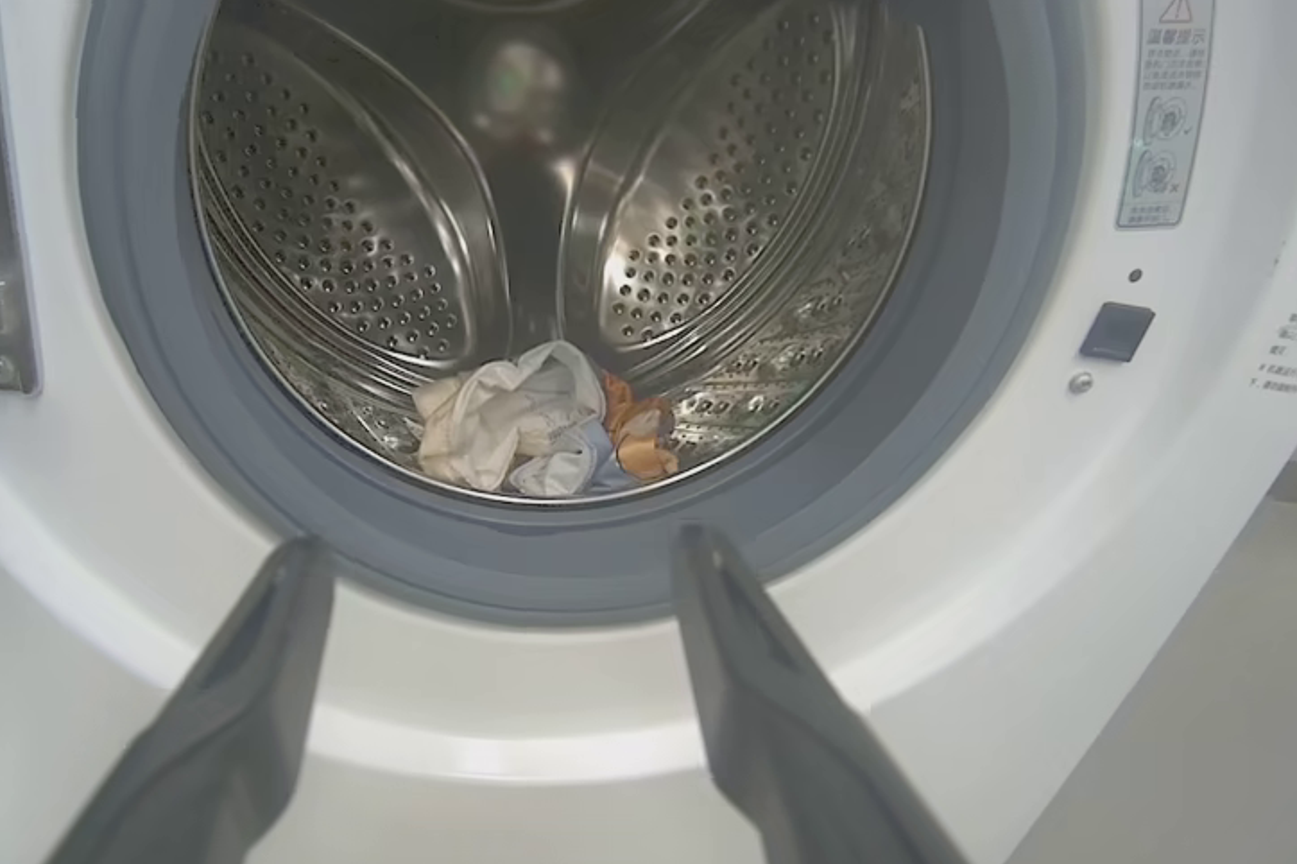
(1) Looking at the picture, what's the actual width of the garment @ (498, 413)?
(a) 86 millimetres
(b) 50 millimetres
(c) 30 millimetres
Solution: b
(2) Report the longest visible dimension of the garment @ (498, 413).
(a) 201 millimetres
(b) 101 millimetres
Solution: b
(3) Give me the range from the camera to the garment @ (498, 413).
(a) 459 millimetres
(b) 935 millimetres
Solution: a
